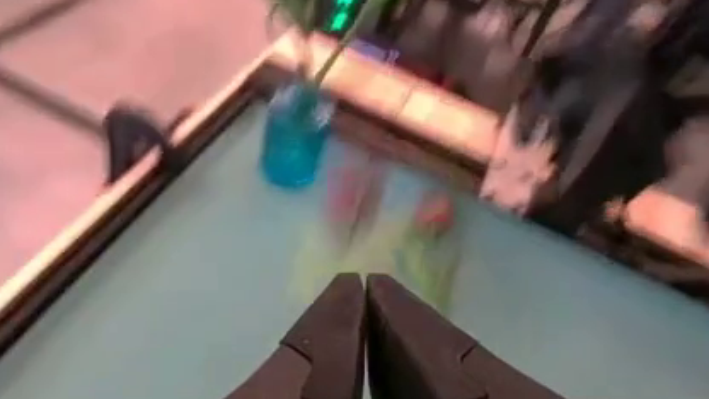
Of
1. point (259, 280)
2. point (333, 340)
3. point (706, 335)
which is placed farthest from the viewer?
point (706, 335)

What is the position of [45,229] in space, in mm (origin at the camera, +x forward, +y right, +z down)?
(1430, -836, 81)

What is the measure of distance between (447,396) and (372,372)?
0.106 ft

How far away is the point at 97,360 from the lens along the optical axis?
0.397 meters

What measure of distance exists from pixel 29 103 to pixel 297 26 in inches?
66.33

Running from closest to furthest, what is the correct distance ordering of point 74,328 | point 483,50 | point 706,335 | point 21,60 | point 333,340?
point 333,340
point 74,328
point 706,335
point 21,60
point 483,50

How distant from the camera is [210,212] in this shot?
1.699 feet

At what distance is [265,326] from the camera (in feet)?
1.490

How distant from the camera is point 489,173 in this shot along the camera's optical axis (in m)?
0.634

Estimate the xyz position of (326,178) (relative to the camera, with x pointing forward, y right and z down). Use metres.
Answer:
(0.586, -0.031, -0.022)

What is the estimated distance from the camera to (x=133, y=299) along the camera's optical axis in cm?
43.8

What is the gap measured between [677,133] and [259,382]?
19.8 centimetres

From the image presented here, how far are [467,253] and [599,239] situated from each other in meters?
0.149

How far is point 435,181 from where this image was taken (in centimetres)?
61.7

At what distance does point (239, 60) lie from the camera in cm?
218.1

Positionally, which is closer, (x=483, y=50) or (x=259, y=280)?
(x=259, y=280)

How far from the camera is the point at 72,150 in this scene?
5.378 ft

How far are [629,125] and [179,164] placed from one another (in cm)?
43.4

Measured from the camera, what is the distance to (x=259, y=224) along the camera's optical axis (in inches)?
20.62

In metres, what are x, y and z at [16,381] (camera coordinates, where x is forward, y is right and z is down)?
(0.371, -0.240, 0.129)

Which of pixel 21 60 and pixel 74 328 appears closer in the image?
pixel 74 328

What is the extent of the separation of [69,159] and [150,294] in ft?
4.514

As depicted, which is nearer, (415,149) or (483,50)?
(415,149)
